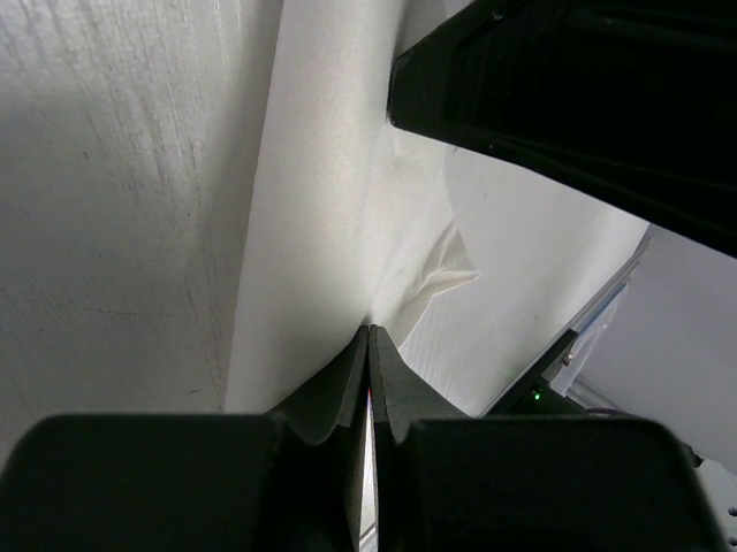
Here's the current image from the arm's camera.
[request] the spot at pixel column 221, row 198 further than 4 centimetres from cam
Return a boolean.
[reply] true
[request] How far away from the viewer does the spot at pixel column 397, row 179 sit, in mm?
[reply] 123 millimetres
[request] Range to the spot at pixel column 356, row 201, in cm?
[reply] 11.5 centimetres
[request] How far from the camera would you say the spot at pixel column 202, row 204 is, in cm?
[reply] 8.7 centimetres
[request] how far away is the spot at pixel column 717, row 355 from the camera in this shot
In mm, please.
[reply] 575 millimetres
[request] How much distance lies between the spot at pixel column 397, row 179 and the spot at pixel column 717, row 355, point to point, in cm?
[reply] 65.8 centimetres
